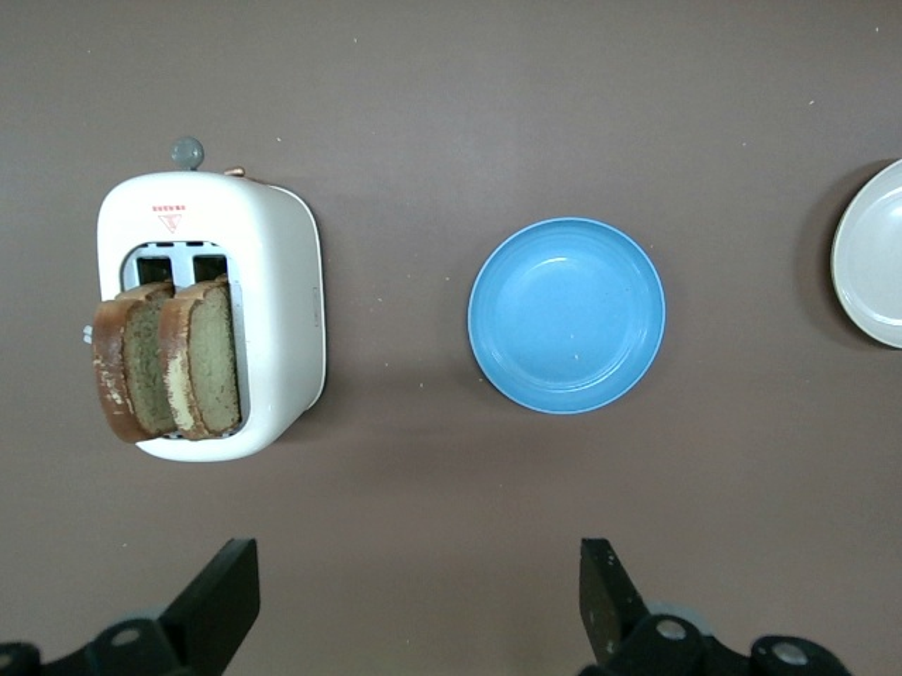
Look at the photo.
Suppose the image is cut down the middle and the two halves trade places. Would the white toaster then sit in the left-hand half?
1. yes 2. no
2. no
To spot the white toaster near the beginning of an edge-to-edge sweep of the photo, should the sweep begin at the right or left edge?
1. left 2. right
1. left
